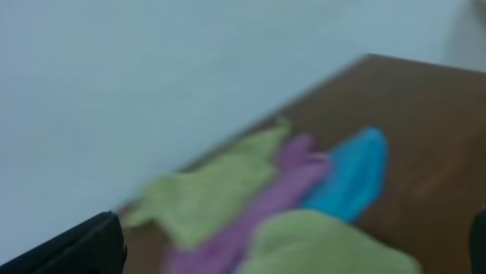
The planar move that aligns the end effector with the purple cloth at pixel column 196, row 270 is 90 mm left and 205 mm down.
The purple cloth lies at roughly 334 mm from the camera.
